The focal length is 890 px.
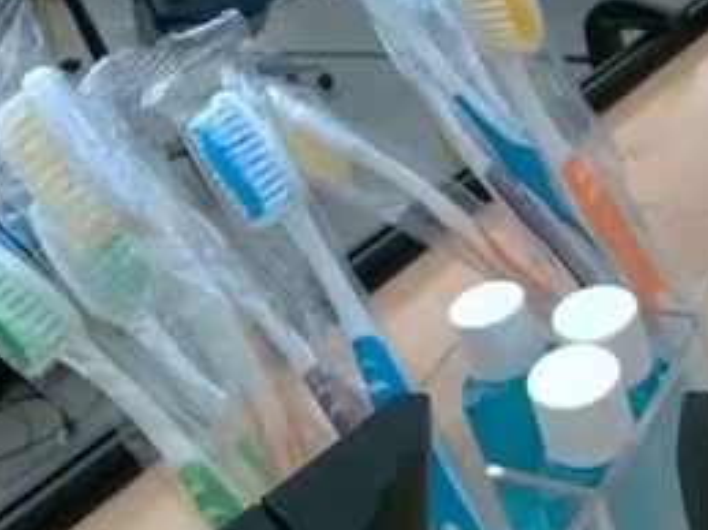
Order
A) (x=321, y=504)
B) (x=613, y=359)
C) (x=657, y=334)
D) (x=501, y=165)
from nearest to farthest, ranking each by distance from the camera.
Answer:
(x=321, y=504)
(x=613, y=359)
(x=657, y=334)
(x=501, y=165)

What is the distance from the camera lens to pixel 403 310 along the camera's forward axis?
0.441m

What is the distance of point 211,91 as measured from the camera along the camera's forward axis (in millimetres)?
205

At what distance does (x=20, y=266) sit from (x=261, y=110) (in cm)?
6.4

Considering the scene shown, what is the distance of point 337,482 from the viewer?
81 millimetres

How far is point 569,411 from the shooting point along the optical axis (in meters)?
0.196

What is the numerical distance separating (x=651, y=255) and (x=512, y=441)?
0.091 metres

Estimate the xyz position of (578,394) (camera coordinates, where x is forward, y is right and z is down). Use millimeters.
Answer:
(197, 51, 30)

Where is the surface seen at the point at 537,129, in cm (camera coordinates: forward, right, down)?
(26.4, 5.6, -4.1)

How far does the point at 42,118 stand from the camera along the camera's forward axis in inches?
6.66

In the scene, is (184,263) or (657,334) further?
(657,334)

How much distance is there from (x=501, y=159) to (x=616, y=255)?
0.157 feet

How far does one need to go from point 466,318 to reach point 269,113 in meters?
0.077

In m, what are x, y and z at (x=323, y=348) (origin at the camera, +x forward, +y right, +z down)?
(0.205, -0.006, 0.019)

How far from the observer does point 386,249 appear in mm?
472

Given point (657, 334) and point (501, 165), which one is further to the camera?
point (501, 165)

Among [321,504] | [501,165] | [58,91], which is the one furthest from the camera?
[501,165]

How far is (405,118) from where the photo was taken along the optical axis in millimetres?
3132

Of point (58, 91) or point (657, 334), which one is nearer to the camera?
point (58, 91)

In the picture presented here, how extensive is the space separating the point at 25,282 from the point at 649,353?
0.459 feet

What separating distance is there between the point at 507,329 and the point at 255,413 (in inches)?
3.12

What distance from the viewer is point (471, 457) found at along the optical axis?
0.710ft

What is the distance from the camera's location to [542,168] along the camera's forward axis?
26.4 cm
